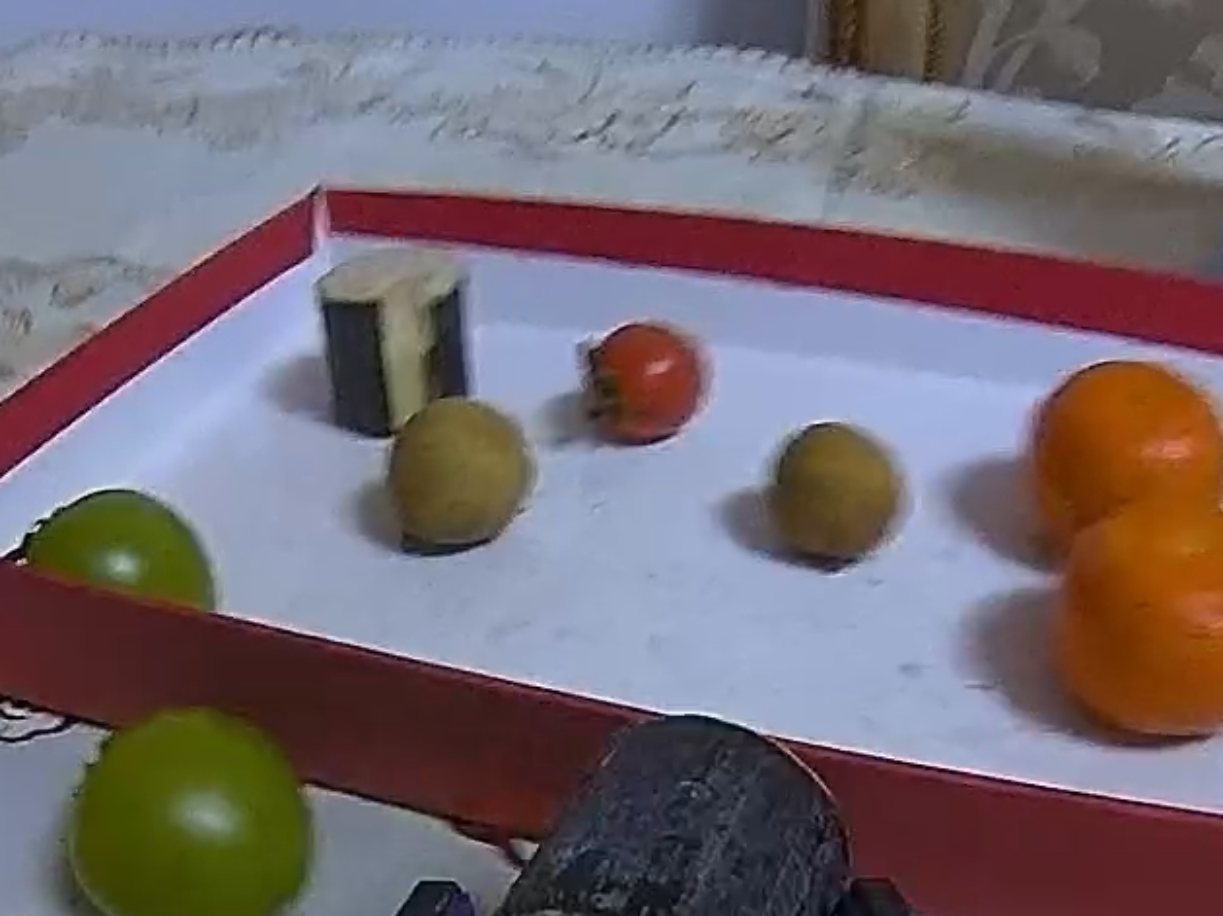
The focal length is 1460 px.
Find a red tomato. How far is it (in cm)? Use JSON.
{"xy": [642, 384], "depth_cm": 31.5}
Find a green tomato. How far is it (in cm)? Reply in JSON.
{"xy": [187, 839], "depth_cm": 18.9}
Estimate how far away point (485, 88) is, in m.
0.602
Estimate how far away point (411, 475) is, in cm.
28.0
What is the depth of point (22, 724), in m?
0.247
